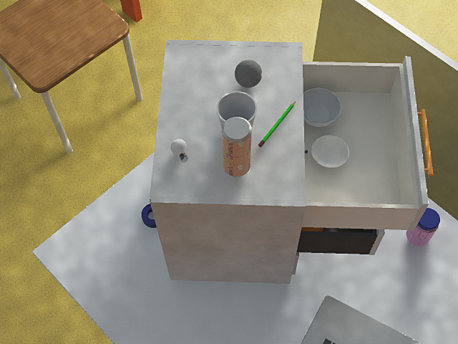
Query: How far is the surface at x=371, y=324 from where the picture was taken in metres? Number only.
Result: 1.55
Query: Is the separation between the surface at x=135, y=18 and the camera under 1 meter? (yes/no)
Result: No
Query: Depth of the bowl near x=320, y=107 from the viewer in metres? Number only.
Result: 1.50
